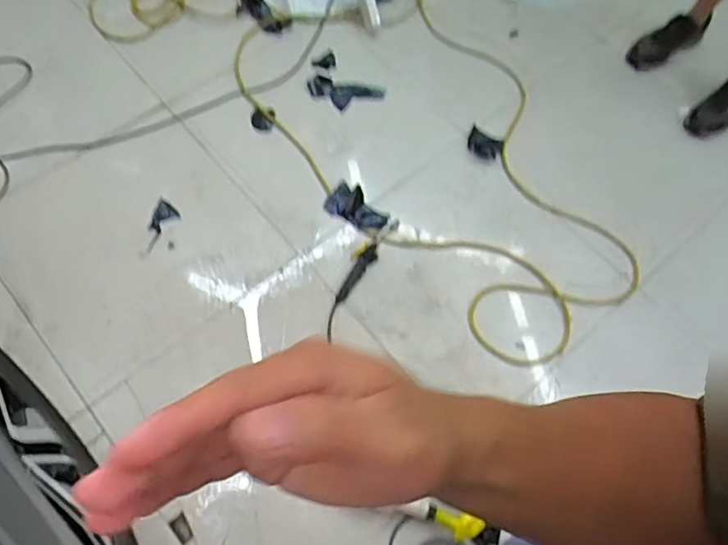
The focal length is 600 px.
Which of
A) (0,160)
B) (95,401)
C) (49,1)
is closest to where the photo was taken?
(95,401)

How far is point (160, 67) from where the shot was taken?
67.12 inches

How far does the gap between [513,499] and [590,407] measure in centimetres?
9.2

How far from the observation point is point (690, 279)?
5.535ft

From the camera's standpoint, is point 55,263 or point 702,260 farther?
point 702,260

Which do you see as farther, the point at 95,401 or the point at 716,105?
the point at 716,105

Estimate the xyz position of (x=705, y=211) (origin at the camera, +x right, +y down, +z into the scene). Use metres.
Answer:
(0.949, -0.172, 1.730)

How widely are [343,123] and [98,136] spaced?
2.336 ft

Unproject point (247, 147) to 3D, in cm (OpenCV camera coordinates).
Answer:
(-32.0, -34.3, 161.6)

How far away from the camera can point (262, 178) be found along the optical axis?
159.3 centimetres

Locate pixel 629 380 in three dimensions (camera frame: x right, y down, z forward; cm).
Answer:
(68.2, 28.0, 158.6)

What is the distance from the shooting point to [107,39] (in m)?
1.706

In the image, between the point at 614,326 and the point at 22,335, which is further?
the point at 614,326

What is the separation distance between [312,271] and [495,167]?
582mm

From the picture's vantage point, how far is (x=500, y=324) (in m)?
1.491

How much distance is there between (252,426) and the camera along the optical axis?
7.63 inches

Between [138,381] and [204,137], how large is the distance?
0.683 meters

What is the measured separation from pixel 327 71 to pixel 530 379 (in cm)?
103.6

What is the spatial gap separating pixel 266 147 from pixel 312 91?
0.236 metres

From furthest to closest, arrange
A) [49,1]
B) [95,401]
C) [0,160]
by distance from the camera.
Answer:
[49,1] → [0,160] → [95,401]

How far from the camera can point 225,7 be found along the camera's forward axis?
1.843m

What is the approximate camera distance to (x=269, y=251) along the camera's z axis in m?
1.527

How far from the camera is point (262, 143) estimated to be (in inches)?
64.14
